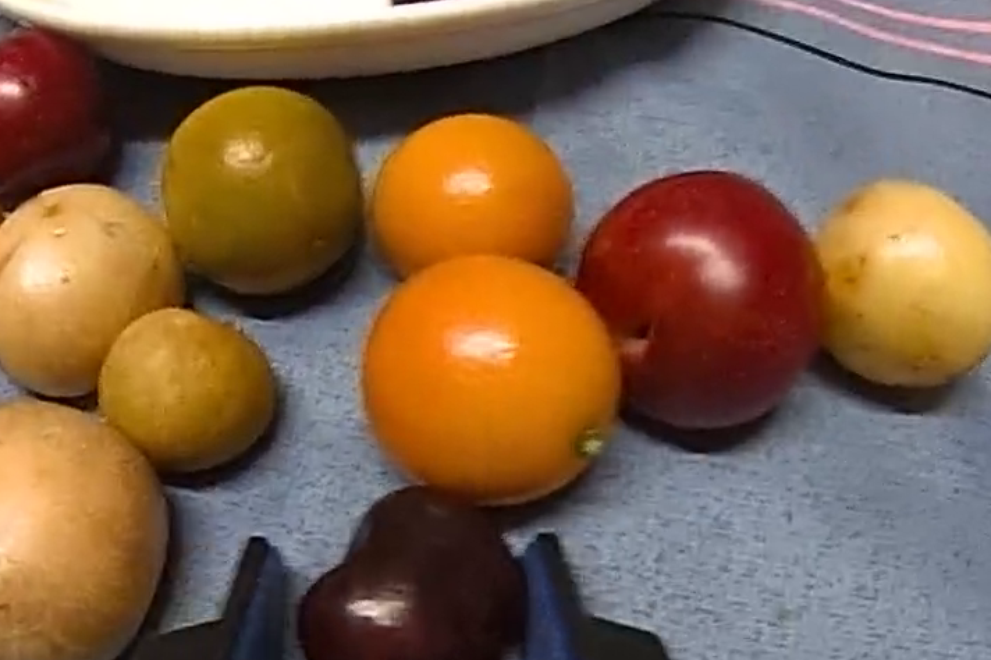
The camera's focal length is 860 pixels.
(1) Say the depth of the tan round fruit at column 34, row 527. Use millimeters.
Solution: 107 millimeters.
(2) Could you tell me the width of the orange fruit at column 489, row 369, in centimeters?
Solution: 3.7 centimeters.
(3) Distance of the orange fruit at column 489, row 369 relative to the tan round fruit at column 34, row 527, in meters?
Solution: 0.066 meters.
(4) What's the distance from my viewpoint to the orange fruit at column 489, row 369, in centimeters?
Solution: 11.7 centimeters.
